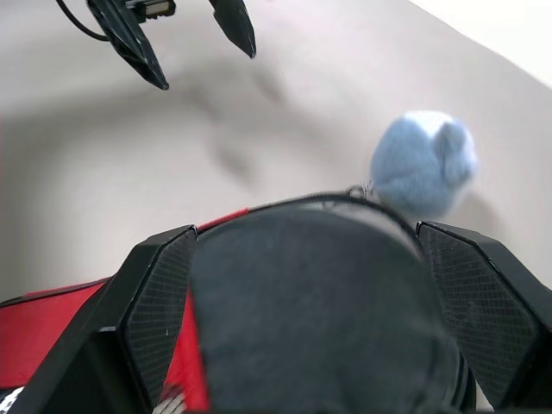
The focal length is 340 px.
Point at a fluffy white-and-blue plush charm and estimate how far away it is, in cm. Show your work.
Pixel: (424, 159)
Edge pixels: (396, 210), (451, 117)
Apparent span = √((451 - 396)² + (210 - 117)²) = 108 px
Real span ≈ 7.5 cm
Distance = focal length × real span / apparent span = 340 × 7.5 / 108 = 23.6 cm
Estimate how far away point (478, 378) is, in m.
0.075
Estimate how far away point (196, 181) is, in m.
0.262
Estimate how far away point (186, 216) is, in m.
0.242
